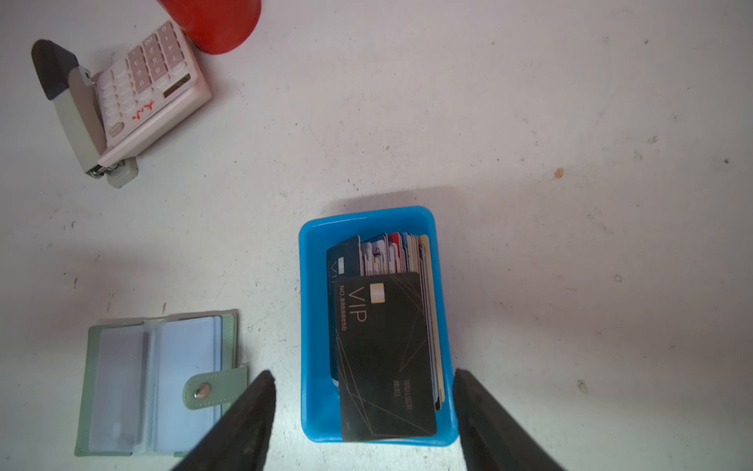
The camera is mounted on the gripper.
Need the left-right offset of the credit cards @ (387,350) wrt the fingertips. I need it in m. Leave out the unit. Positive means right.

0.018

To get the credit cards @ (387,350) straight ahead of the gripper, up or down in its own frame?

down

